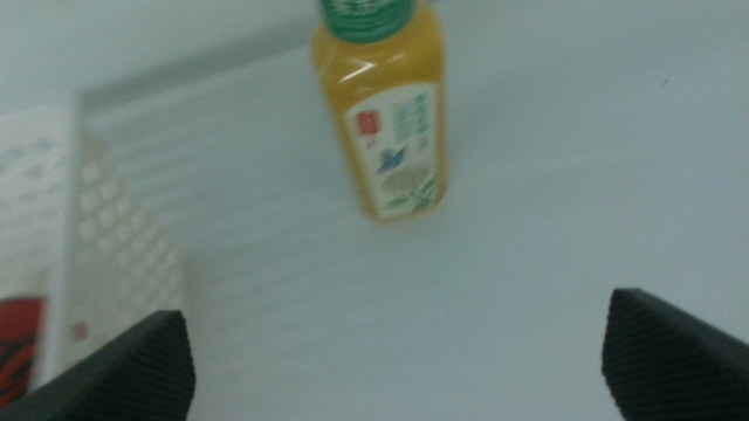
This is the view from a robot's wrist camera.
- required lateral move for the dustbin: Left
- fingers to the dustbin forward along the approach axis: 5.0 inches
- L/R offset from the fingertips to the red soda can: 6.8 inches left
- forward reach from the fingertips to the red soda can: 4.5 inches
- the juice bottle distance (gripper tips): 5.9 inches
